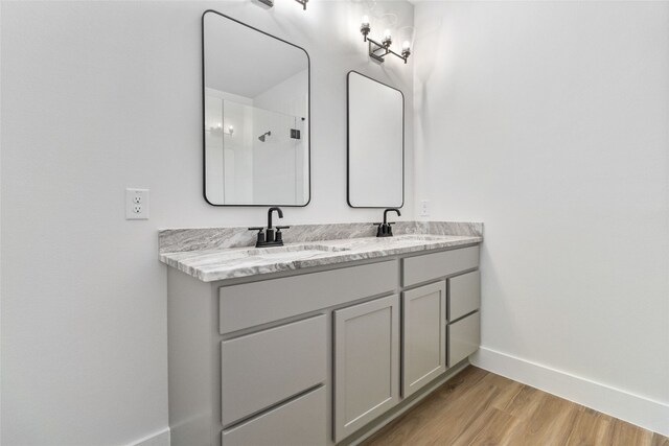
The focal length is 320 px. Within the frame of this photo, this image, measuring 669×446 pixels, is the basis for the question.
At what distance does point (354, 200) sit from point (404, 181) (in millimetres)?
550

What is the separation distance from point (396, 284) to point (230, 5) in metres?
1.52

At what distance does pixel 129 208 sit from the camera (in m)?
1.25

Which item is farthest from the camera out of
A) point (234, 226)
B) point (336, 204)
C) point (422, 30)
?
point (422, 30)

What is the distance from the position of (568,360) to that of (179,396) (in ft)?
6.46

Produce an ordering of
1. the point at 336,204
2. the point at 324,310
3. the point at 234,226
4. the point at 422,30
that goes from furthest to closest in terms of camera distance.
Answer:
the point at 422,30
the point at 336,204
the point at 234,226
the point at 324,310

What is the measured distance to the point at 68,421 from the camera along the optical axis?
1.14 metres

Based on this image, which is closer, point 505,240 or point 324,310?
point 324,310

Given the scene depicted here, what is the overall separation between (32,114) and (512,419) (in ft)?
7.70

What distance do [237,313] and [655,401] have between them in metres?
1.97

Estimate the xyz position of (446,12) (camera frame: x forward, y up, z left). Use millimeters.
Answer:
(2287, 1494, -795)

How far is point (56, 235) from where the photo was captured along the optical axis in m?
1.11

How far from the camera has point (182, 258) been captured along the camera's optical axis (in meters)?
1.21

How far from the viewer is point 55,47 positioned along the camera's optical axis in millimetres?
1105

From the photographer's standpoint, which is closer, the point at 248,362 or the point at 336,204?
the point at 248,362

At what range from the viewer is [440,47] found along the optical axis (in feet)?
7.63

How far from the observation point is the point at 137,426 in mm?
1280

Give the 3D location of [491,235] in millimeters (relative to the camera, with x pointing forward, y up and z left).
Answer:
(2076, -81, -1011)

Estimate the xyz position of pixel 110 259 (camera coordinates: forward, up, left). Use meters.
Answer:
(1.21, -0.14, 0.84)

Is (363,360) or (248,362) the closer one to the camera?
(248,362)

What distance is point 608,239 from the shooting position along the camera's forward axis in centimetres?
164

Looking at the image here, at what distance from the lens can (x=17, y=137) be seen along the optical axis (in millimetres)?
1039

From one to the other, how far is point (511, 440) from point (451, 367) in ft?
1.54
